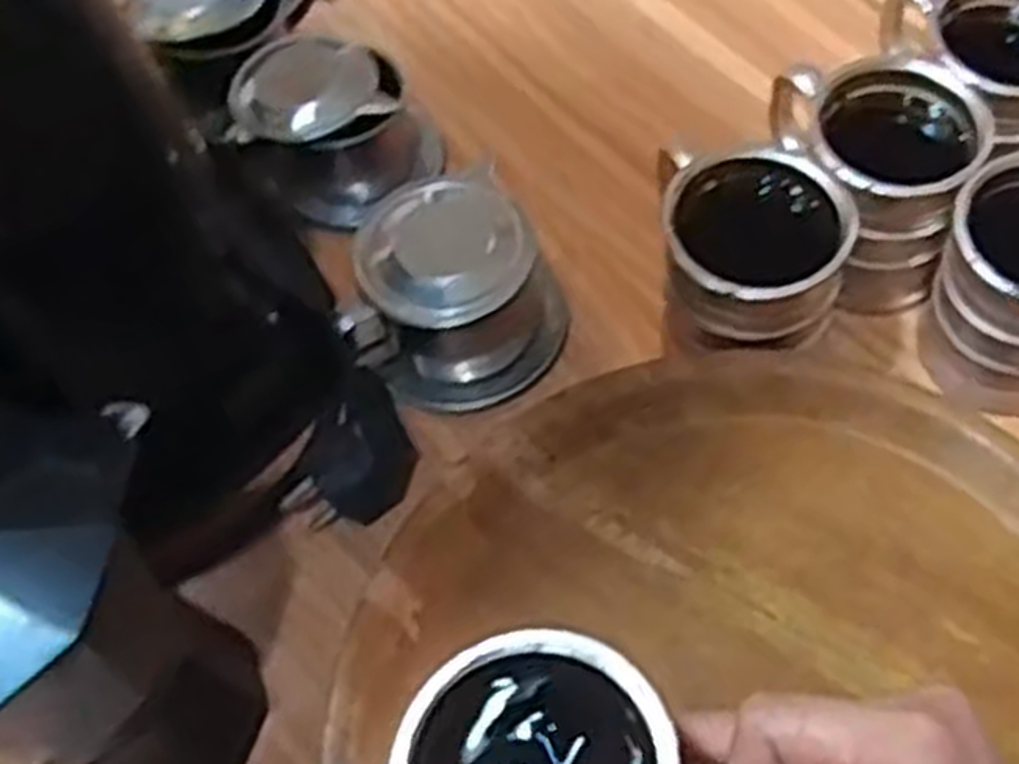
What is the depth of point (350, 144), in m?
0.524
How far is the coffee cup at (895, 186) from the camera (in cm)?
52.0
